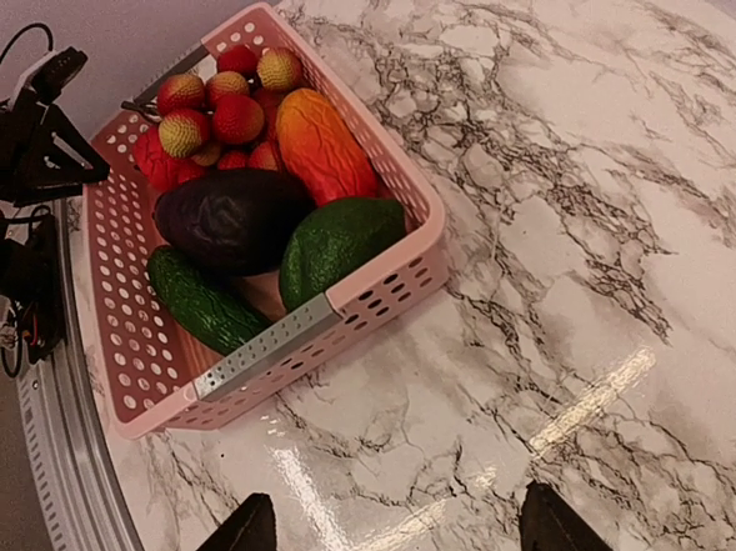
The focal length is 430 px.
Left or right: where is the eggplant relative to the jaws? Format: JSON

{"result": "left"}

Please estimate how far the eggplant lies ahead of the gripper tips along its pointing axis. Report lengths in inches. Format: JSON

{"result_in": 6.9}

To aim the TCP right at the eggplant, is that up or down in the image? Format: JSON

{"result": "up"}

